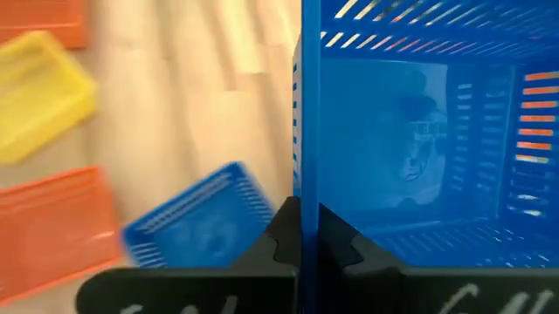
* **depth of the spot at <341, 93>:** 200 millimetres.
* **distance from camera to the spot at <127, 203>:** 363 millimetres.
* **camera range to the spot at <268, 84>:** 448 millimetres.
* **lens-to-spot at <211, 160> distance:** 397 millimetres.
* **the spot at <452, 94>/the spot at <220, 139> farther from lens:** The spot at <220, 139>.
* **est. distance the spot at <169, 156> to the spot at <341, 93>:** 275 millimetres.
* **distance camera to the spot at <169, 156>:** 390 millimetres.
